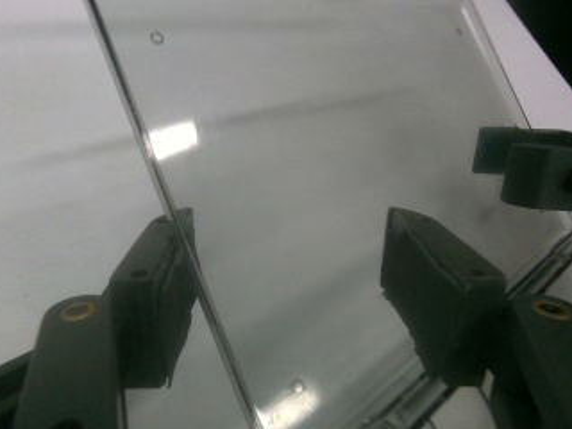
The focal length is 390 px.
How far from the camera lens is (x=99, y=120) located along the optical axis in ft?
0.45

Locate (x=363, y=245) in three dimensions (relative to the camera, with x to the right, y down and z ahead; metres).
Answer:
(0.035, 0.014, 0.180)

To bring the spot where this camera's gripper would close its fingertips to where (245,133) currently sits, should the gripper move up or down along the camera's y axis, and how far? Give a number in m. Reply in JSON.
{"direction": "up", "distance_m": 0.043}

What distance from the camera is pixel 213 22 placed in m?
0.18

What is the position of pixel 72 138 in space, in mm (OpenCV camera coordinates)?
(-74, -26, 129)

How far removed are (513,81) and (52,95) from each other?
1.200 ft

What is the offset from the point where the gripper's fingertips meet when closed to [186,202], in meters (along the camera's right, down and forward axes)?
(-0.034, -0.012, 0.019)

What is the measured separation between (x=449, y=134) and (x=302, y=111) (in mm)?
119

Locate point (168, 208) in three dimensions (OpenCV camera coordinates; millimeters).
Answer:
(-40, -2, 129)

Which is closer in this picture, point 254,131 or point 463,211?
point 254,131

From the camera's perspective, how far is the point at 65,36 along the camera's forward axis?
0.468 feet

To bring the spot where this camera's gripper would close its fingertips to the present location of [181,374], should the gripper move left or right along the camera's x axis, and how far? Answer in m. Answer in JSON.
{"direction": "left", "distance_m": 0.032}

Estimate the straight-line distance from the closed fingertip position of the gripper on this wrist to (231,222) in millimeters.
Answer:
34

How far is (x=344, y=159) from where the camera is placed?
0.635 feet

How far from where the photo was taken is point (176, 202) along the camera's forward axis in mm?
131

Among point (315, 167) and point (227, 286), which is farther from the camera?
point (315, 167)

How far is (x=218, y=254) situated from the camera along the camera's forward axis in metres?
0.13

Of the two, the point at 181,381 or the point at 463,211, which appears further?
the point at 463,211

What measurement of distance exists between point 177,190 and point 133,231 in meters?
0.02

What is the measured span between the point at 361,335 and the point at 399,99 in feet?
0.49

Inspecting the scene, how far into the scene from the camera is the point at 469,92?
0.30 m

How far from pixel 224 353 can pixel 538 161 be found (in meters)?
0.12

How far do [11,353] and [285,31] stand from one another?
190 millimetres

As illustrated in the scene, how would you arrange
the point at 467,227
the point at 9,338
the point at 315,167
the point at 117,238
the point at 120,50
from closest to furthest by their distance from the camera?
1. the point at 9,338
2. the point at 117,238
3. the point at 120,50
4. the point at 315,167
5. the point at 467,227

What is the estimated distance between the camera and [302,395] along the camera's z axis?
128 millimetres

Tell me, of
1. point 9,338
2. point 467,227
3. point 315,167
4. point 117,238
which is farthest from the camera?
point 467,227

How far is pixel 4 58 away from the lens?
0.416ft
